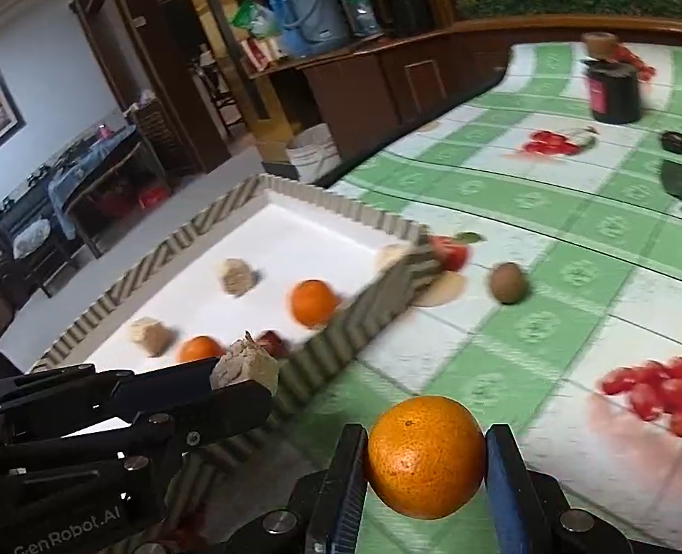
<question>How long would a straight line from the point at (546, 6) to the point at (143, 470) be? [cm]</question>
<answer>136.1 cm</answer>
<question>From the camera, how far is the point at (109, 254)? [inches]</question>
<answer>126.5 in</answer>
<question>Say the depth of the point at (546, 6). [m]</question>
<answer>0.986 m</answer>
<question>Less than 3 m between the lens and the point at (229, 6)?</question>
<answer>yes</answer>
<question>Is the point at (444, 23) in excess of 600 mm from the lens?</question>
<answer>yes</answer>
